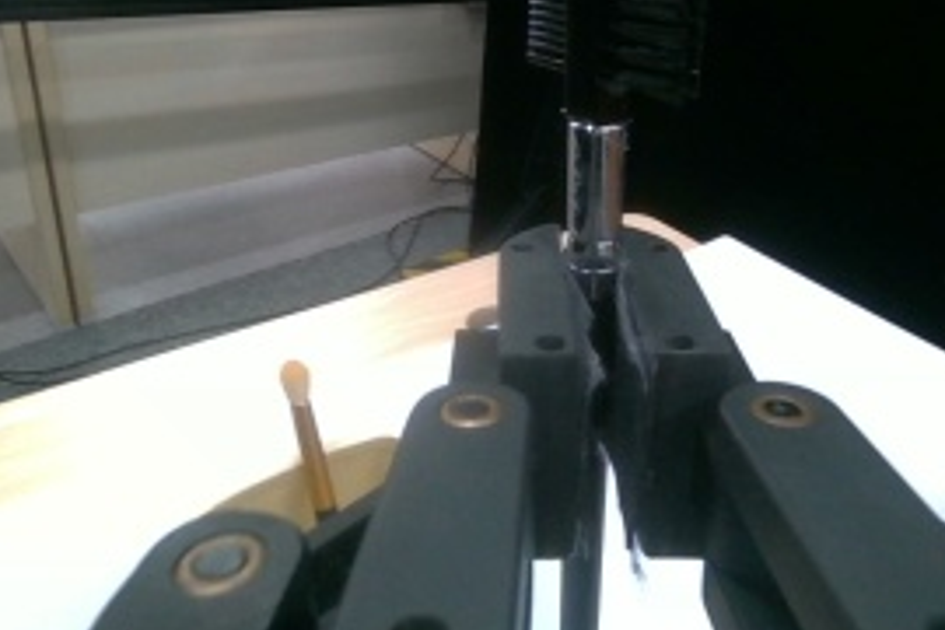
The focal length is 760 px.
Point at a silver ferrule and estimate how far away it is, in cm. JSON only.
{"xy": [596, 141], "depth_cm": 8.8}
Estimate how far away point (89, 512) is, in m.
0.343
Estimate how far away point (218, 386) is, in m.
0.456
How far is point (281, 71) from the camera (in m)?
1.533
